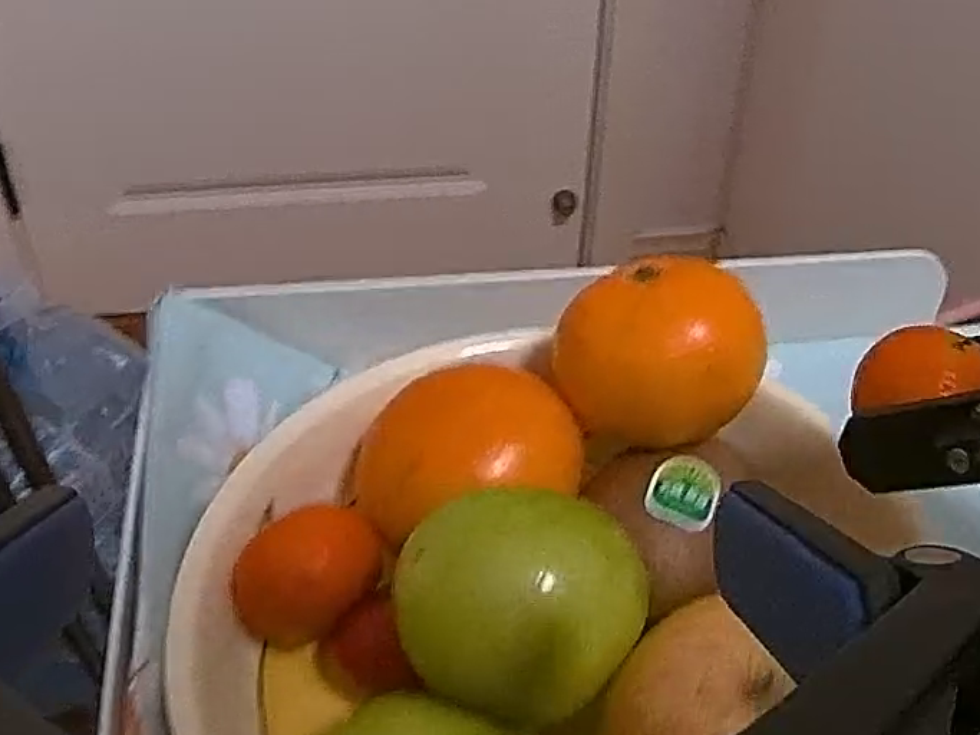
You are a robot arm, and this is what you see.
Which way, leftward or rightward in the camera's view, must the small tangerine located at x=304, y=572 be slid to knock into the stickered brown fruit located at x=682, y=497?
Answer:
Rightward
With x increasing rightward, is the step dx from the image centre to the cream bowl located at x=215, y=511 positive?
Answer:
No
Using only one horizontal arrow key, which one, right or left, walks a crosshair from the stickered brown fruit located at x=682, y=497 onto the green apple located at x=520, y=605?
Answer:
Left
